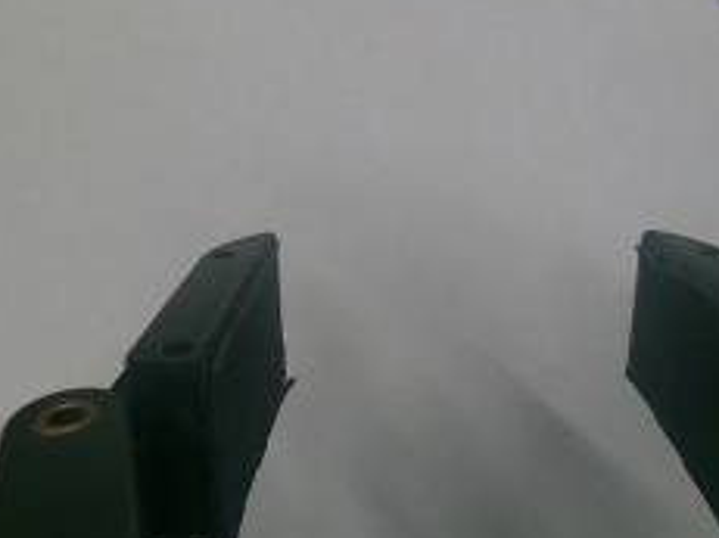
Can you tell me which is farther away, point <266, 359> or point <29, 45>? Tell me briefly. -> Point <29, 45>.
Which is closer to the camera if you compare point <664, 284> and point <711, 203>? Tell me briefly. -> Point <664, 284>, it seems.
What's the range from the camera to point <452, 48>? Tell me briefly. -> Maybe 0.174 metres.
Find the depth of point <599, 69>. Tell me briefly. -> The camera is 0.165 metres from point <599, 69>.
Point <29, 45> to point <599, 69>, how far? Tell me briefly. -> Somewhere around 0.154 metres.
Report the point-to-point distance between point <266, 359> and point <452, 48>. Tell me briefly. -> I'd say 0.115 metres.
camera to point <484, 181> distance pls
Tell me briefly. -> Around 0.151 metres.
